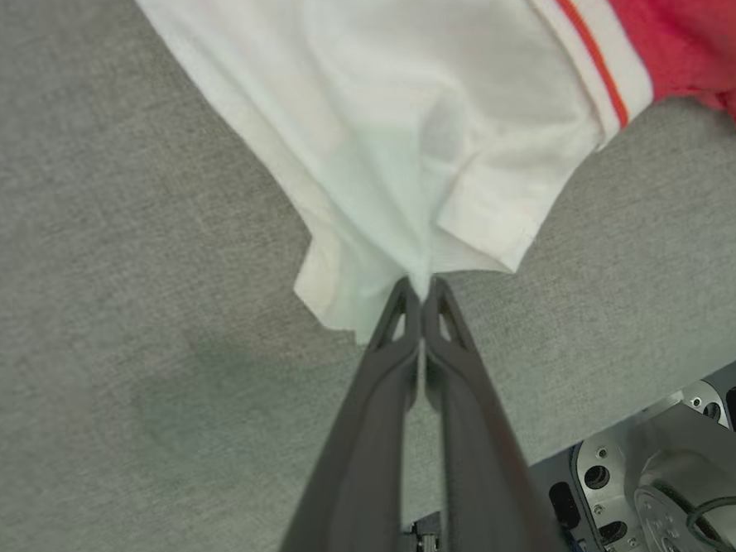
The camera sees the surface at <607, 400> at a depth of 16 cm.
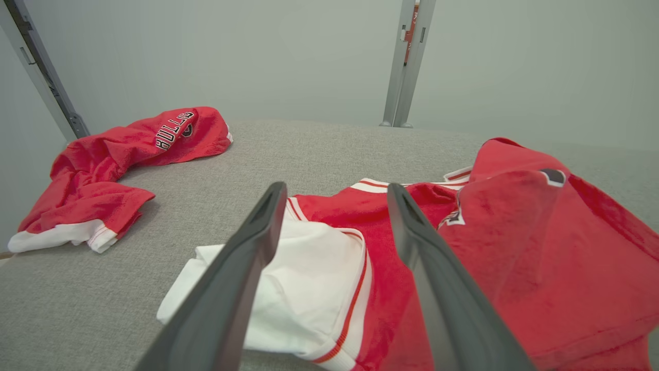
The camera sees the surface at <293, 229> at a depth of 19 cm.
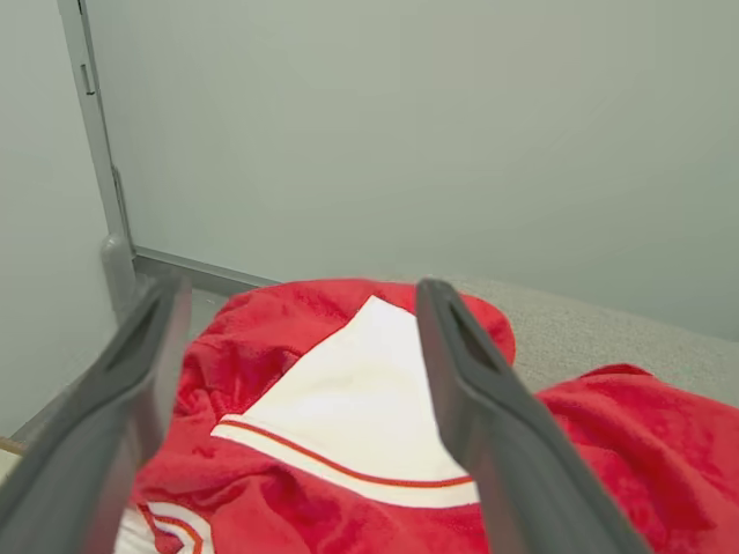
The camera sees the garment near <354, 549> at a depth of 23 cm.
